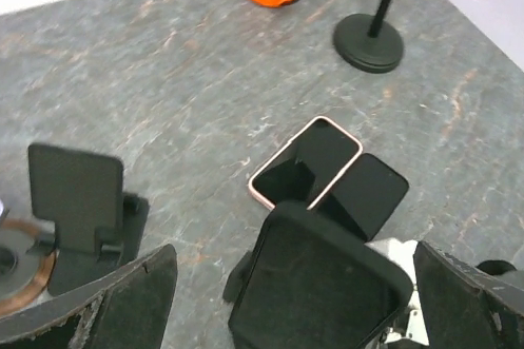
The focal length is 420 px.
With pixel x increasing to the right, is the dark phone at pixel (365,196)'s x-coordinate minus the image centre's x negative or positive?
positive
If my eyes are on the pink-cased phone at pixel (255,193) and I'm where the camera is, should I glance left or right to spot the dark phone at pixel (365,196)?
right
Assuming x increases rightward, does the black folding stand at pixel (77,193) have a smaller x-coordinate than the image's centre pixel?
yes
